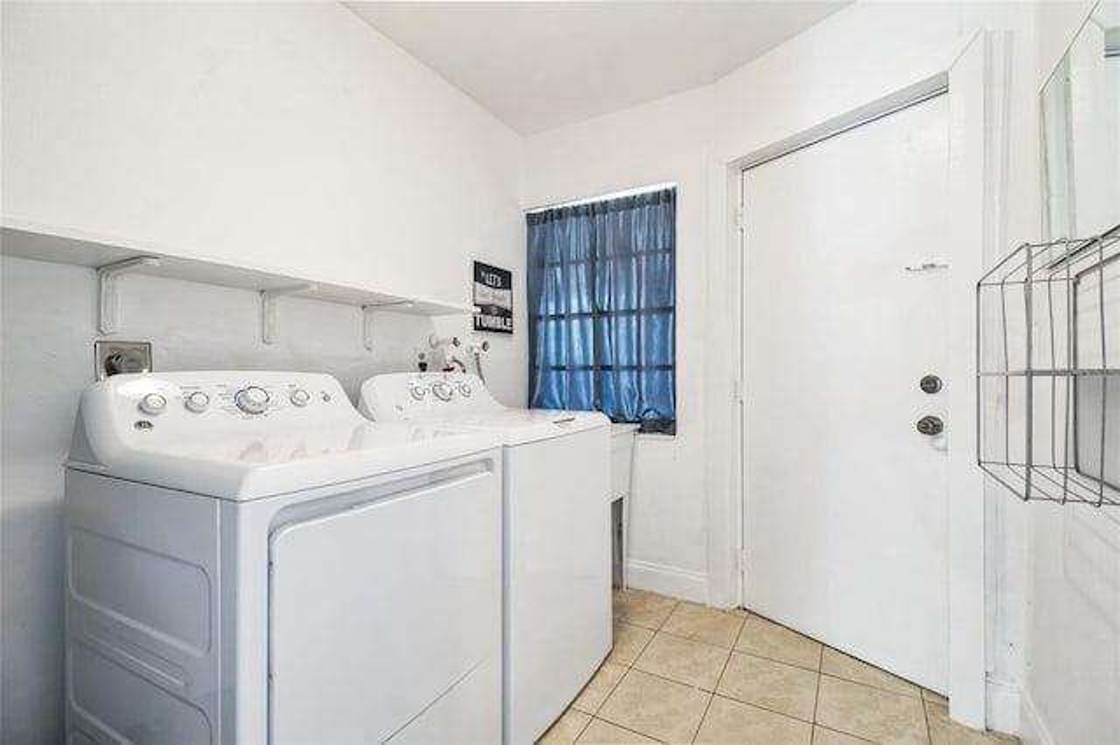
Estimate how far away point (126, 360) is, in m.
1.272
